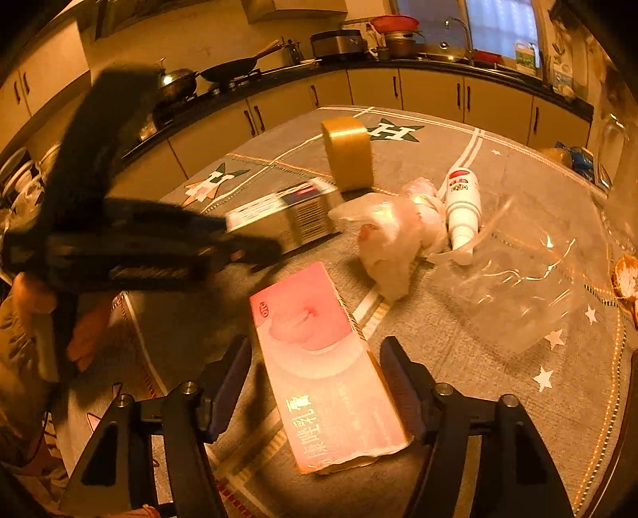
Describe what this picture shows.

A gripper reaches toward a pink box on a cloth-covered kitchen table that also holds a roll of tape, another box, a white bottle and plastic bags, with a hand holding a second black device at the left and a kitchen counter behind.

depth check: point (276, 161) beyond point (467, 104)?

no

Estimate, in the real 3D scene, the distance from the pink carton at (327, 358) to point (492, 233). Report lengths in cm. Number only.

16.1

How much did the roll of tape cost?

Can't tell from the photo.

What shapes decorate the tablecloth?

The tablecloth is decorated with stars and stitched-looking lines.

